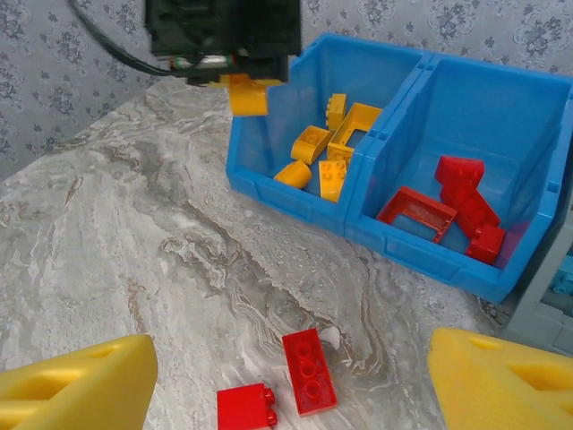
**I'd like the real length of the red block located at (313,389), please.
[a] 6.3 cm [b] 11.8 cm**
[a]

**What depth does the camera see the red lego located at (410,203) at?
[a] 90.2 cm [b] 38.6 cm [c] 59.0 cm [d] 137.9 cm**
[b]

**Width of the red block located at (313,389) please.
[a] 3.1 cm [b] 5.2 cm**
[a]

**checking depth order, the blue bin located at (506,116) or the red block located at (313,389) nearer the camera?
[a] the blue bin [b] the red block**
[b]

